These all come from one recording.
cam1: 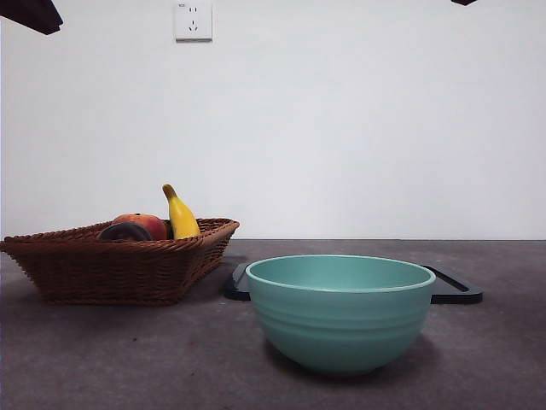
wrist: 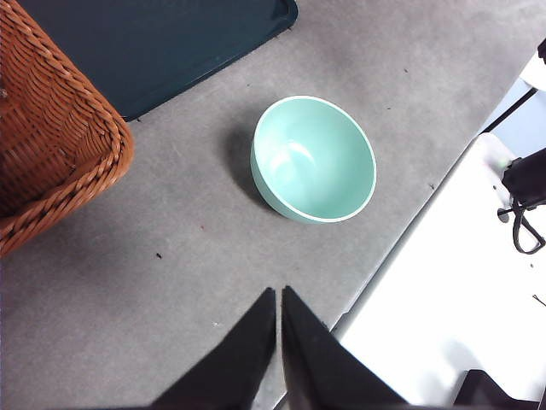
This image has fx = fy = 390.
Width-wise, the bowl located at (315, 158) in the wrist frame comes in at 4.7 inches.
